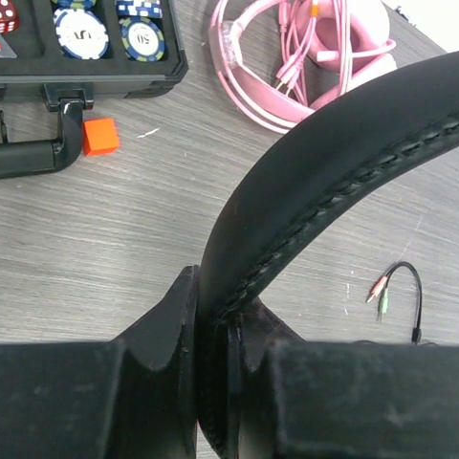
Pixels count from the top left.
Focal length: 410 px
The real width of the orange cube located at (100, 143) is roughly 0.028 meters.
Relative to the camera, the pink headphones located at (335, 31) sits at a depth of 0.435 meters.
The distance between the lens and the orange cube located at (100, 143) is 0.347 meters.
